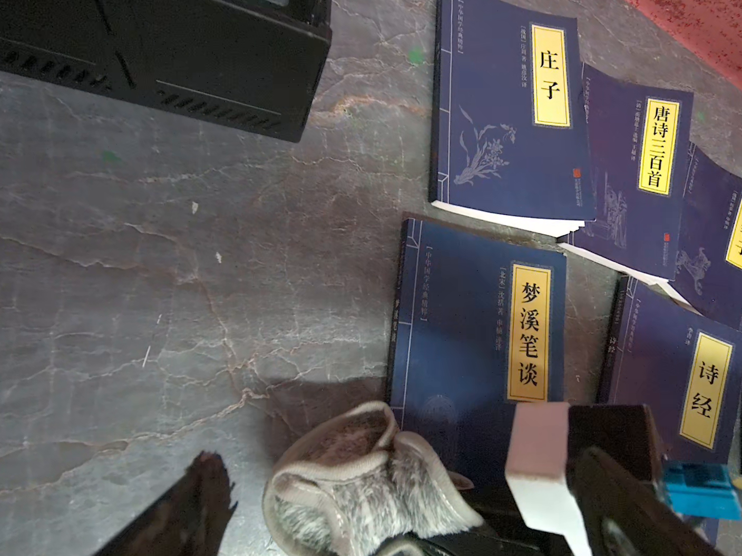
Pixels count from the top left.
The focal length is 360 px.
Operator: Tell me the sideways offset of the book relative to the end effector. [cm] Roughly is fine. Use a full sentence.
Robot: Laterally, the book lies away from the gripper tips by 5 cm right.
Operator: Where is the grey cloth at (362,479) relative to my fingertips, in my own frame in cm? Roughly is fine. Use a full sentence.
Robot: Getting the fingertips onto the grey cloth requires moving 2 cm left, 8 cm down and 5 cm forward.
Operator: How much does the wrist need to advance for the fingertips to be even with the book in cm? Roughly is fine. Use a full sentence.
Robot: Ignoring sideways offset, the book is ahead of the fingertips along the gripper's pointing direction by 14 cm.
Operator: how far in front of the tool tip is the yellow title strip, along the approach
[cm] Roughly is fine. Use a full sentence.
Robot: The forward distance from the fingertips along the tool axis to the yellow title strip is 16 cm.
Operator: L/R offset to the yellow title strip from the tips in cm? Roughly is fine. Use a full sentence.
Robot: The left-right offset of the yellow title strip with respect to the end effector is 10 cm right.
